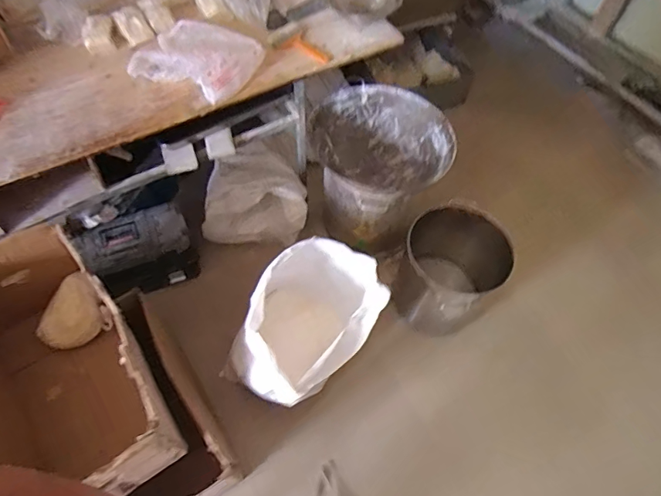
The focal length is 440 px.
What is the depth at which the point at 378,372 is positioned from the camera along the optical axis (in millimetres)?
1628

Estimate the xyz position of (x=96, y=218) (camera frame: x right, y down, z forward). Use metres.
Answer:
(-0.773, -0.098, 1.464)

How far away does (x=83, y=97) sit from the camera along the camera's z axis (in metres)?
1.217

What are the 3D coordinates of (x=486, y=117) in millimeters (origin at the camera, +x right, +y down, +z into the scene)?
(761, -636, 2169)

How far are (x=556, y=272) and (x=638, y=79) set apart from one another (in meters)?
1.230

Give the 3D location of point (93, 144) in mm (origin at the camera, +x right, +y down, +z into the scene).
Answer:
(-604, -262, 1130)

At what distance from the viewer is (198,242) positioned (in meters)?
1.707

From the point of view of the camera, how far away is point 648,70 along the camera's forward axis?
2.176 meters

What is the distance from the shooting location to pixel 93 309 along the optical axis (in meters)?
1.226

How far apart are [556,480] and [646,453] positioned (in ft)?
1.061

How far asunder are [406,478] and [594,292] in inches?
40.59

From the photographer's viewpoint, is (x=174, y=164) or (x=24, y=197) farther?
(x=174, y=164)

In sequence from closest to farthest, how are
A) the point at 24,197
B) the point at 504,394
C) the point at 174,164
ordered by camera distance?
the point at 24,197 → the point at 174,164 → the point at 504,394

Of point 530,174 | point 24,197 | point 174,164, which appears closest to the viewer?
point 24,197

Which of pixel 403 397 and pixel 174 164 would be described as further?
pixel 403 397

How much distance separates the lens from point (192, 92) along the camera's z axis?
1.256 metres

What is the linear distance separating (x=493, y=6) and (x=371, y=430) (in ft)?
7.528

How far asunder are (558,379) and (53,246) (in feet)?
5.361

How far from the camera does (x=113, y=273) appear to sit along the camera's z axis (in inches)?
57.95

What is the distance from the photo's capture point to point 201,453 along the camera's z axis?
1116 millimetres

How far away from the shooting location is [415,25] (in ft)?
6.953

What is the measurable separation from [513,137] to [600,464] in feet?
4.646
